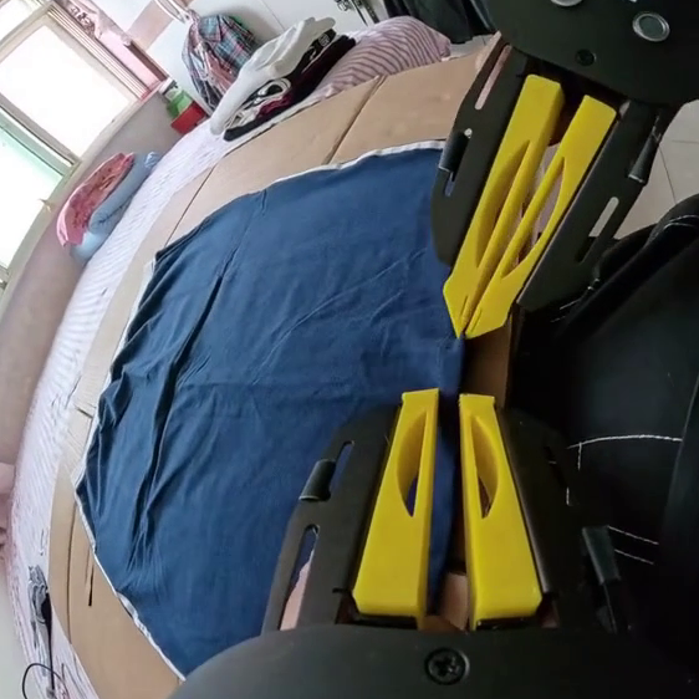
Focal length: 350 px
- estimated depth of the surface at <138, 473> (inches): 21
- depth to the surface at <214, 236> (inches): 28
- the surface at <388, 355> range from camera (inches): 13
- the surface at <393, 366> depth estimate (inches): 12
